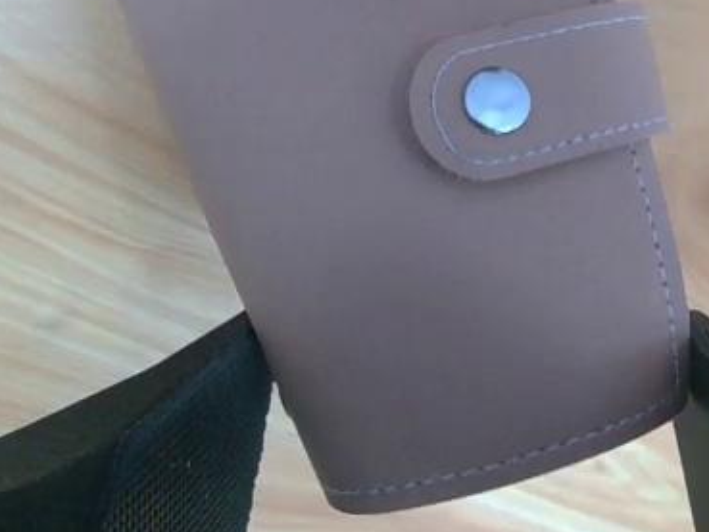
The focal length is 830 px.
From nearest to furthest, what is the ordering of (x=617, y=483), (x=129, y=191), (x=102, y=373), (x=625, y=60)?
(x=625, y=60)
(x=129, y=191)
(x=102, y=373)
(x=617, y=483)

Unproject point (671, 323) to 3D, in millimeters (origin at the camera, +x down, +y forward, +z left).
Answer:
(9, 121, -48)

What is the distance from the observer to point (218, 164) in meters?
0.121

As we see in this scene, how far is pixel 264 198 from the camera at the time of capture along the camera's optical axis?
0.120 m

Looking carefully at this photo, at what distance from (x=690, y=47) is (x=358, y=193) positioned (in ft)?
0.314

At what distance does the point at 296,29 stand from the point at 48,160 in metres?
0.076

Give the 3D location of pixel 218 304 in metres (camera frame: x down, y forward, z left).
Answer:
(0.008, 0.190, 0.029)

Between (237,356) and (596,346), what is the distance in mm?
54

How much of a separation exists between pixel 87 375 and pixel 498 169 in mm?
120

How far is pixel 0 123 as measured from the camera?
0.164 metres

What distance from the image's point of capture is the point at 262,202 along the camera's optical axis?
0.394ft

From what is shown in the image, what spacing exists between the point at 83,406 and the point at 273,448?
0.113 m

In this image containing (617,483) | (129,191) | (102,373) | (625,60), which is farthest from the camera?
(617,483)

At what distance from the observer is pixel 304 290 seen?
0.122 meters

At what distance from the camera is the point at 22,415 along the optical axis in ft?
0.655

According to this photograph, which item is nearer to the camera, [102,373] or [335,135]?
[335,135]

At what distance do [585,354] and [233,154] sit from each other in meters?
0.058

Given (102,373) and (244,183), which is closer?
(244,183)

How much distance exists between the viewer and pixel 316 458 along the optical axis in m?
0.133

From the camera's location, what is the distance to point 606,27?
4.31 inches

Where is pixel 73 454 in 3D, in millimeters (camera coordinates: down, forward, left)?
(18, 88, 27)

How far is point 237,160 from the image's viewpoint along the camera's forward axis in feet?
0.391

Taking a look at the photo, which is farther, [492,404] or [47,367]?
[47,367]
